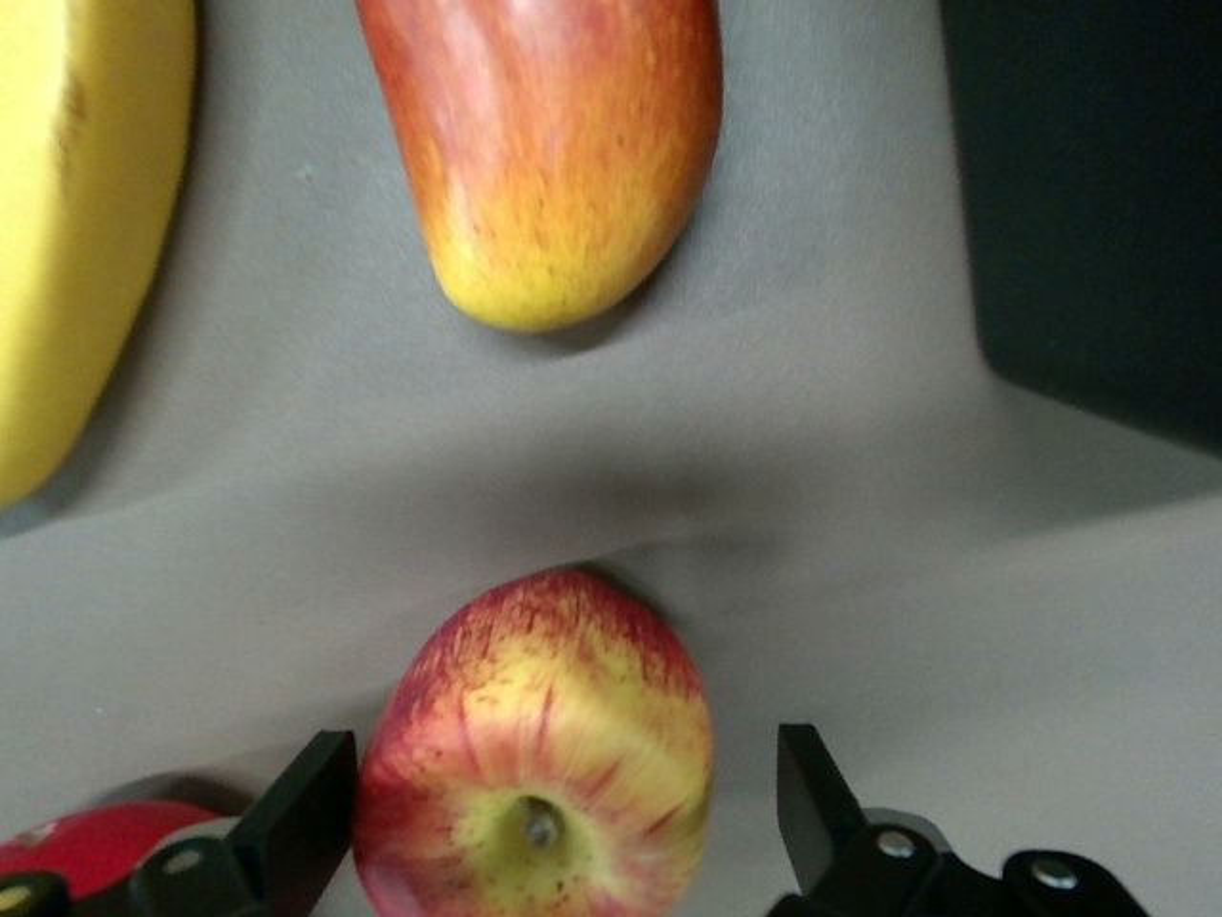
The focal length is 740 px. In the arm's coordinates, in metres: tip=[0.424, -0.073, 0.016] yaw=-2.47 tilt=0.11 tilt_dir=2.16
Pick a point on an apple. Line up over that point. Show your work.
Apple: pixel (537, 782)
Going straight down, the gripper lands at: (570, 746)
Offset right in the image ≈ -0.002 m
Offset up in the image ≈ 0.015 m (as if seen from straight overhead; perspective puts the point's pixel below the landing spot)
Image right, in the arm's axes = (cos(yaw), sin(yaw)) = (cos(-2.47), sin(-2.47)) = (-0.783, -0.622)
Image up, in the arm's axes = (-sin(yaw), cos(yaw)) = (0.622, -0.783)
Move = offset right * image right + offset up * image up = -0.002 * (-0.783, -0.622) + 0.015 * (0.622, -0.783) = (0.011, -0.011) m
Goal = tip + move = (0.424, -0.073) + (0.011, -0.011) = (0.435, -0.084) m
Distance to move = sqrt(0.011^2 + (-0.011)^2) = 0.016 m
Lined up before the move (within 0.02 m)? 0.016 < 0.02, so yes
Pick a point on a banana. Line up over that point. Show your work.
Banana: pixel (96, 71)
Going straight down, the gripper lands at: (570, 746)
Offset right in the image ≈ -0.079 m
Offset up in the image ≈ 0.138 m
Image right, in the arm's axes = (cos(yaw), sin(yaw)) = (cos(-2.47), sin(-2.47)) = (-0.783, -0.622)
Image up, in the arm's axes = (-sin(yaw), cos(yaw)) = (0.622, -0.783)
Move = offset right * image right + offset up * image up = -0.079 * (-0.783, -0.622) + 0.138 * (0.622, -0.783) = (0.148, -0.059) m
Goal = tip + move = (0.424, -0.073) + (0.148, -0.059) = (0.572, -0.132) m
Distance to move = sqrt(0.148^2 + (-0.059)^2) = 0.159 m
Lined up before the move (within 0.02 m)? 0.159 >= 0.02, so no
